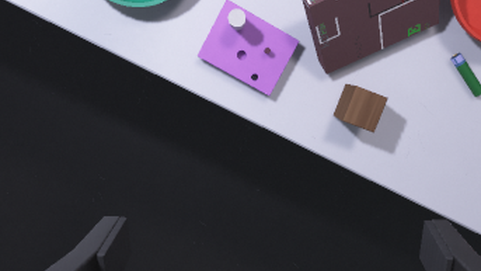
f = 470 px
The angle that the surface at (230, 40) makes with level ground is 0 degrees.
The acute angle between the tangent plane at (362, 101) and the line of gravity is 90 degrees.
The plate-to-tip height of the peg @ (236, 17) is 3.4 cm.
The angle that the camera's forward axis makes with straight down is 9 degrees.
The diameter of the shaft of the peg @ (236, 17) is 1.4 cm.
